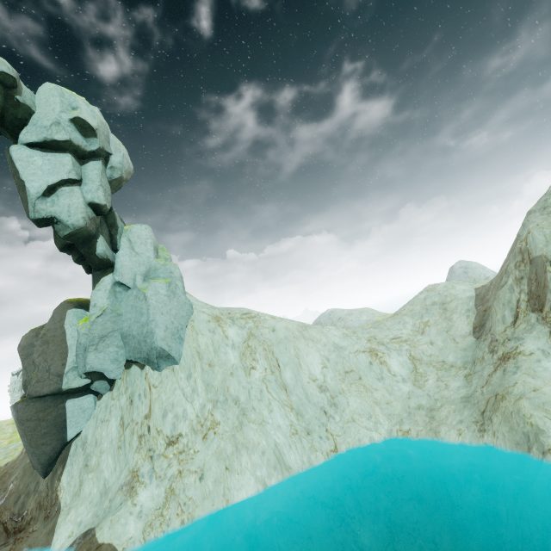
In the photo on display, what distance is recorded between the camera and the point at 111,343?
63.5 feet

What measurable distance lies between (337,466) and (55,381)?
1909cm

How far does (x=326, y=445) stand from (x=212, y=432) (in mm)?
6965

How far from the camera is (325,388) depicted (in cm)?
1927

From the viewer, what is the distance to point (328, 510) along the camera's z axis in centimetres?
1444

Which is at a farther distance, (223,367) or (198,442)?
(223,367)

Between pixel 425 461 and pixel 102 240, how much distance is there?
23951mm

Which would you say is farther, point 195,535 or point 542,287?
point 542,287

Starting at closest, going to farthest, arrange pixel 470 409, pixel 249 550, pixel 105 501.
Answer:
pixel 249 550 → pixel 470 409 → pixel 105 501

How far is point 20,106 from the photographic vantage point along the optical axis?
54.5 ft

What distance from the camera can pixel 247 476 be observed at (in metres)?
15.1

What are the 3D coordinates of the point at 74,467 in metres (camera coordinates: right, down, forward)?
(-13.15, 12.58, 18.02)

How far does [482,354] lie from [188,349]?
18912 millimetres

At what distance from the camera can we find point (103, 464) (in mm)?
17438

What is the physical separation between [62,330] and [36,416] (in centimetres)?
579

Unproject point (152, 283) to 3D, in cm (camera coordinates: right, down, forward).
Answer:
(-883, 59, 1983)

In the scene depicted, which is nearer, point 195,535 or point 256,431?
point 195,535

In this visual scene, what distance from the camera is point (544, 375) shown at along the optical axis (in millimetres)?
12711

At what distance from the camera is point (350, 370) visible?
65.4ft

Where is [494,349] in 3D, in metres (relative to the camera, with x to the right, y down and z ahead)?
(12.54, 4.26, 15.77)

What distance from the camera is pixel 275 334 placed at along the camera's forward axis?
21.1 meters

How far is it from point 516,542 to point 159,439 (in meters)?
17.8

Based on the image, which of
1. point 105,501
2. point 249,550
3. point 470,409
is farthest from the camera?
point 105,501
